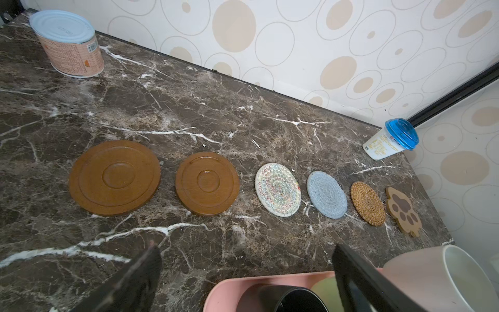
> In normalised coordinates running from -1 at the left edge to +1 at the right edge, is the blue-grey woven coaster at 328,197's horizontal coordinate positive or negative?
Options: positive | negative
positive
> If the robot shifts sideways to the camera's left, does it go away from or toward the blue-grey woven coaster at 328,197?
Options: toward | away from
away from
